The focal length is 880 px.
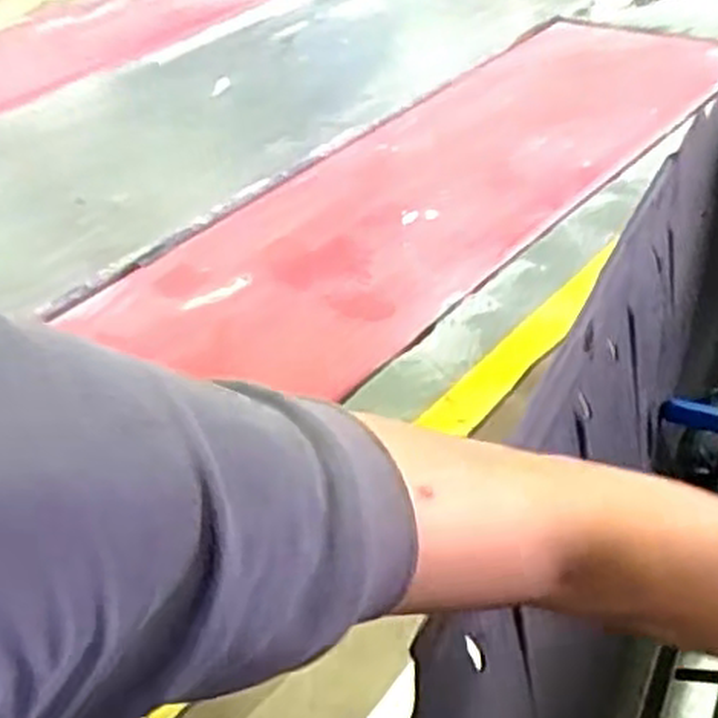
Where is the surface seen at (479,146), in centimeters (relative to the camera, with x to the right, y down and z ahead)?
(23.0, -39.4, 164.7)

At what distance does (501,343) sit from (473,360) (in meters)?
0.046

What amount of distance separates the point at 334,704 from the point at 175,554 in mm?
577

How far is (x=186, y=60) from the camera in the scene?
2.359m

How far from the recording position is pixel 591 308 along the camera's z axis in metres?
0.613

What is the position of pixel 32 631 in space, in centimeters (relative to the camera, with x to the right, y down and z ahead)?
(-8.0, 6.8, 22.4)

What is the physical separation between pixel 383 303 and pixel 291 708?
0.690 metres

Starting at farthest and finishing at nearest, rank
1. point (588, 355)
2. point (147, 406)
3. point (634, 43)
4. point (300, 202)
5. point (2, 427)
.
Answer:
point (634, 43), point (300, 202), point (588, 355), point (147, 406), point (2, 427)

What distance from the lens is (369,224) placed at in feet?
4.828

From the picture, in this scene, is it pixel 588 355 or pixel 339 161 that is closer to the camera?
pixel 588 355

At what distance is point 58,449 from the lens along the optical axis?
0.226 metres

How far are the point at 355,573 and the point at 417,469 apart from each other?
0.050m

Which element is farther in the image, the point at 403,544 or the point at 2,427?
the point at 403,544

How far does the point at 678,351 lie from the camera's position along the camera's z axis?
0.864 m

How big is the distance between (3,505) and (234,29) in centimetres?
235.7

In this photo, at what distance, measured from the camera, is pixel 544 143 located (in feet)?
5.351

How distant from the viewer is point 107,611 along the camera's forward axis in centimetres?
24.0

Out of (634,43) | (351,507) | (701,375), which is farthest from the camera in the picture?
(634,43)

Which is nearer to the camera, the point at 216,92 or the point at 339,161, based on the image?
the point at 339,161

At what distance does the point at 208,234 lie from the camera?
5.060ft

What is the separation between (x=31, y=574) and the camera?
0.220 meters

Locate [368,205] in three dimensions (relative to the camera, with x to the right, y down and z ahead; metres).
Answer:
(0.021, -0.259, 1.524)

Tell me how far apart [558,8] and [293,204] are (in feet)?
3.608
